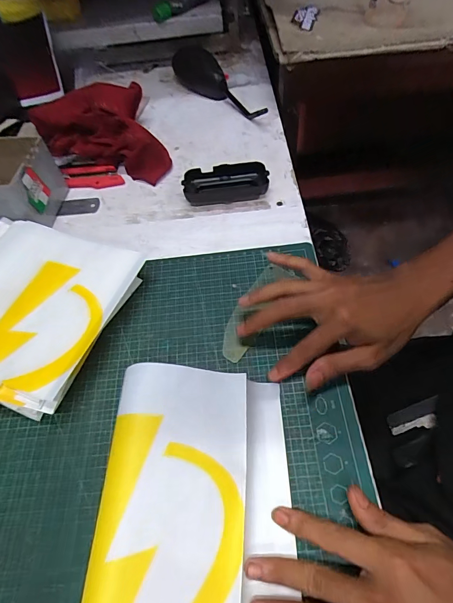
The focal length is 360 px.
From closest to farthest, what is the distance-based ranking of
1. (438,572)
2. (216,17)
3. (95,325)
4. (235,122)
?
(438,572) → (95,325) → (235,122) → (216,17)

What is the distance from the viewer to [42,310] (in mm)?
380

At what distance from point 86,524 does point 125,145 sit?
1.580 ft

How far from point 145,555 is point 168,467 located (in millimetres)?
52

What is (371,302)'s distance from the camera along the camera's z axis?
12.52 inches

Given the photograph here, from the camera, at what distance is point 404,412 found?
40.3 centimetres

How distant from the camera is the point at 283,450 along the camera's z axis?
0.310 meters

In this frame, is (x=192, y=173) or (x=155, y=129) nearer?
(x=192, y=173)

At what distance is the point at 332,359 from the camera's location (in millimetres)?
321

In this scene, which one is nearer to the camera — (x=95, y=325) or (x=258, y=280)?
(x=95, y=325)

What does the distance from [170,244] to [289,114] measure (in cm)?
36.1

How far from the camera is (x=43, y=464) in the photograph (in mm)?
321

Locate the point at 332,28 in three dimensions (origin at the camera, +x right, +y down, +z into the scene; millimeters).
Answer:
(166, -431, 567)

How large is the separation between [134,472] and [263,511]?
112mm

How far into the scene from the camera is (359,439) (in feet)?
1.022

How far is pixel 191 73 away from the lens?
70.7 cm

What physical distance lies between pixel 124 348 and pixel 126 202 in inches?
9.48

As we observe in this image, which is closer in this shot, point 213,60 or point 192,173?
point 192,173

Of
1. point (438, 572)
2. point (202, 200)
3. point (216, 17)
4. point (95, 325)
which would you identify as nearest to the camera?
point (438, 572)

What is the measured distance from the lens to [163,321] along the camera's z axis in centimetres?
39.3

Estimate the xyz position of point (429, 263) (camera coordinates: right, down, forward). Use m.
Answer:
(0.194, -0.037, 0.343)

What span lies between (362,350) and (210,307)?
16.2 cm

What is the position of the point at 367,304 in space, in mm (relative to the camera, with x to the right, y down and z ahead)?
(124, 2, 316)
